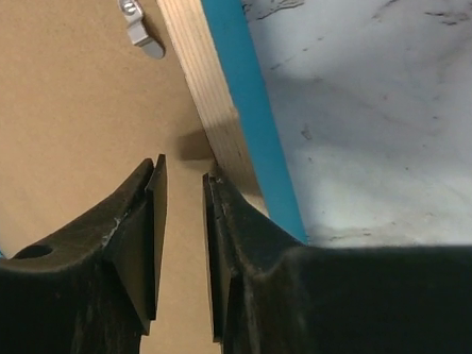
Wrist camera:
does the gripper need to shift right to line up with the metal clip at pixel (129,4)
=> no
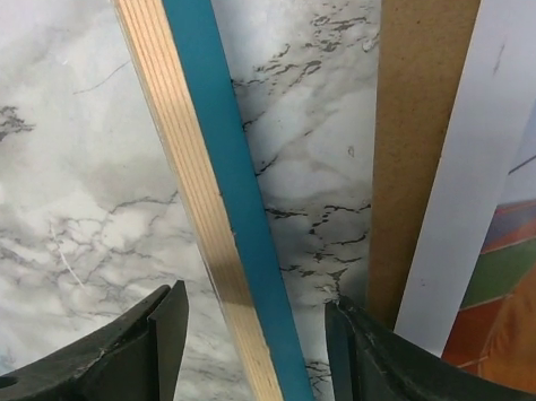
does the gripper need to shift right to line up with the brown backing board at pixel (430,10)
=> yes
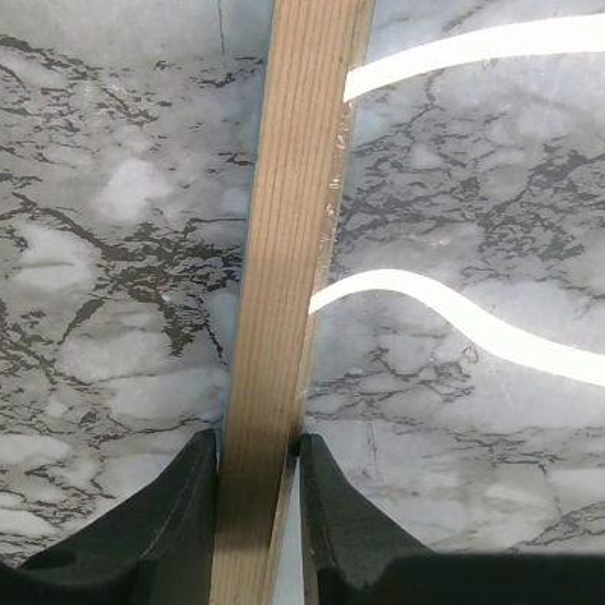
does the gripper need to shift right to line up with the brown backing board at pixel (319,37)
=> yes
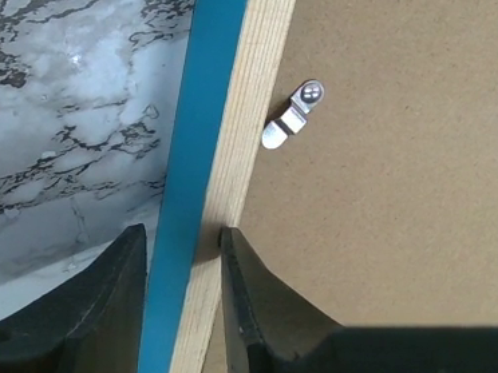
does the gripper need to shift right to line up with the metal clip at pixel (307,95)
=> yes
